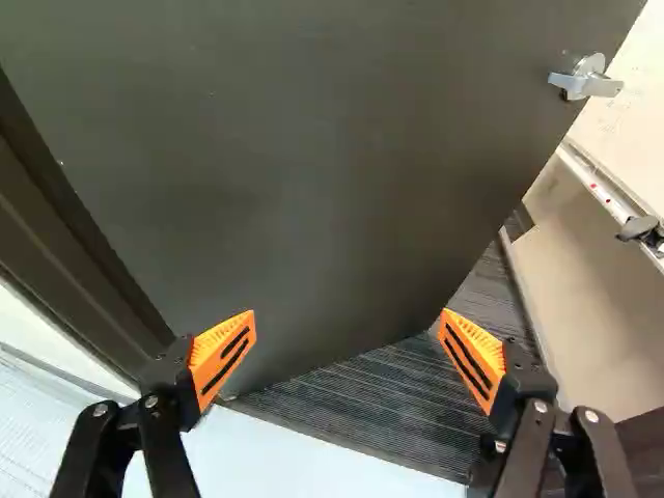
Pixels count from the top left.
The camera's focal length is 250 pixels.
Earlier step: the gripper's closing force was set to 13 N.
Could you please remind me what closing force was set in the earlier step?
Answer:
13 N
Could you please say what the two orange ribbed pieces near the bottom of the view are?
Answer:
The gripper's fingers
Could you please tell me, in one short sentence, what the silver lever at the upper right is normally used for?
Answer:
It is normally used to unlatch and open a door.
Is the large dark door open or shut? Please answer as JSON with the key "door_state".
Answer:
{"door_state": "open"}
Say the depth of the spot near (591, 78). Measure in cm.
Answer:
39.9 cm
